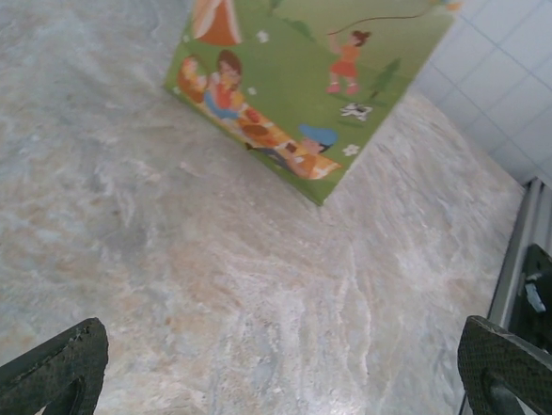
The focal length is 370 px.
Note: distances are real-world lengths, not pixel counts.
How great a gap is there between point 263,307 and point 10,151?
0.23 metres

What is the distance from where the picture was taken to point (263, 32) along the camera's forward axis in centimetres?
28.3

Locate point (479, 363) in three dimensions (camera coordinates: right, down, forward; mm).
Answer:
(48, 37, 85)

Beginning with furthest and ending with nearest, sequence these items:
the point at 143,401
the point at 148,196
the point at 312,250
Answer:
the point at 312,250 → the point at 148,196 → the point at 143,401

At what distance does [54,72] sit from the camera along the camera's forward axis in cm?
33.4

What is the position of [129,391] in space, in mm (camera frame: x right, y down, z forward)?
(-91, 113, 226)

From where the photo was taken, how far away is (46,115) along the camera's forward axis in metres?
0.31

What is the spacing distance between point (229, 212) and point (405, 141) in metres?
0.33

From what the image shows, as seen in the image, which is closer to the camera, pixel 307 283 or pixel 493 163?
pixel 307 283

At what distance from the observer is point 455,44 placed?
650mm

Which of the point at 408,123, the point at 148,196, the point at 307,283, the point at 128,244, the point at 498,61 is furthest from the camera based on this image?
the point at 498,61

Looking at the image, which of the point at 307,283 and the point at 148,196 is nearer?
the point at 148,196

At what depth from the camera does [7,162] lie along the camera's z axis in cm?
27.1

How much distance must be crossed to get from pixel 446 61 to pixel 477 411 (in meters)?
0.72

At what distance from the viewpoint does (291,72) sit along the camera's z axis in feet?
0.95

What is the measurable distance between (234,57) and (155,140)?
10.4 centimetres

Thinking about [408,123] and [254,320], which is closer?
[254,320]

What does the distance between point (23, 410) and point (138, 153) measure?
0.925 feet

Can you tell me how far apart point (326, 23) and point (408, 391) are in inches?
11.80

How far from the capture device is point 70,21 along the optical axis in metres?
0.38

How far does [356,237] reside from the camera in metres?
0.38

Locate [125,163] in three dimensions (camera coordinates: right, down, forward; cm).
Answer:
(-12.8, -3.8, 31.4)

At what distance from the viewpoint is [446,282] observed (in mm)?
406
